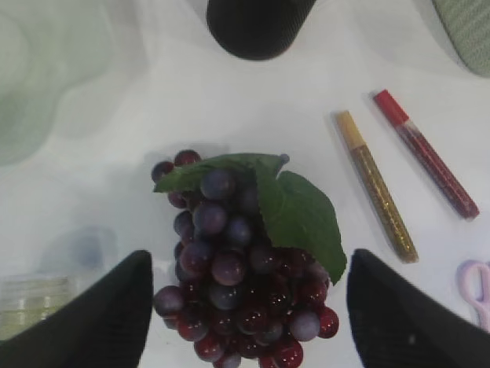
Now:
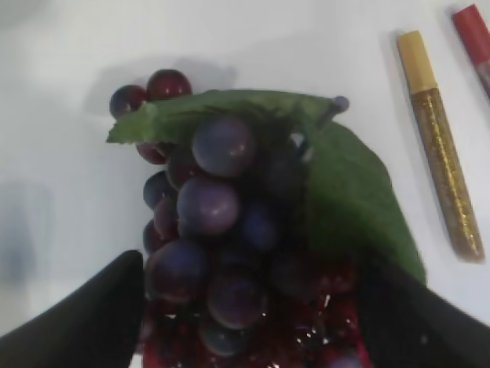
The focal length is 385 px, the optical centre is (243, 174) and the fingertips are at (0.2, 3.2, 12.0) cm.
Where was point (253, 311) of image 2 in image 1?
[238, 274]
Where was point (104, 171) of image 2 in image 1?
[148, 214]
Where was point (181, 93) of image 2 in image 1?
[195, 162]
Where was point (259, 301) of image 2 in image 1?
[241, 269]
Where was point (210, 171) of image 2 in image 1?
[209, 197]
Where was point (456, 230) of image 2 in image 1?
[395, 240]
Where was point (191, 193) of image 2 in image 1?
[201, 209]
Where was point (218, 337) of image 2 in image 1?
[221, 297]
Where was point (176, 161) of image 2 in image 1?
[193, 195]
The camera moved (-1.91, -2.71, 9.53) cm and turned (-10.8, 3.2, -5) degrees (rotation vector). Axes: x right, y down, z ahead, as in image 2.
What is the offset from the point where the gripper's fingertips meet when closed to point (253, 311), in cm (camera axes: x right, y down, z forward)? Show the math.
Match in image 1: (238, 274)
Lens distortion: small
Without the rotation = (238, 274) rotated by (10.8, -3.2, 5) degrees = (212, 198)
Parallax in y = 198 − 311 = -113 px
Pixels from centre = 198 − 174 = 24 px
Depth = (focal length × move down − pixels from centre × move ahead) / parallax = (385 × (-2.71) − 24 × 9.53) / (-113) = (-1043.35 − 228.72) / (-113) = -1272.07 / (-113) = 11.3 cm
Right of the camera = (x − centre x) × depth / focal length = (253 − 243) × 11.3 / 385 = 0.3 cm
Down from the camera = (y − centre y) × depth / focal length = (311 − 174) × 11.3 / 385 = 4.0 cm
Offset = (right, down, depth) − fingertips = (0.3, 4.0, 11.3) − (0.2, 3.2, 12.0) = (0.1, 0.8, -0.7) cm
Between the fingers? yes
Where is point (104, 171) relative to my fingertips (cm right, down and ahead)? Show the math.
Match in image 1: (148, 214)
Lens distortion: small
Without the rotation = (148, 214) rotated by (10.8, -3.2, 5) degrees = (125, 132)
Parallax in y = 132 − 171 = -39 px
Pixels from centre = 132 − 174 = -42 px
Depth = (focal length × move down − pixels from centre × move ahead) / parallax = (385 × (-2.71) − (-42) × 9.53) / (-39) = (-1043.35 − (-400.26)) / (-39) = -643.09 / (-39) = 16.5 cm
Right of the camera = (x − centre x) × depth / focal length = (104 − 243) × 16.5 / 385 = -6.0 cm
Down from the camera = (y − centre y) × depth / focal length = (171 − 174) × 16.5 / 385 = -0.1 cm
Offset = (right, down, depth) − fingertips = (-6.0, -0.1, 16.5) − (0.2, 3.2, 12.0) = (-6.2, -3.3, 4.5) cm
Between the fingers? no
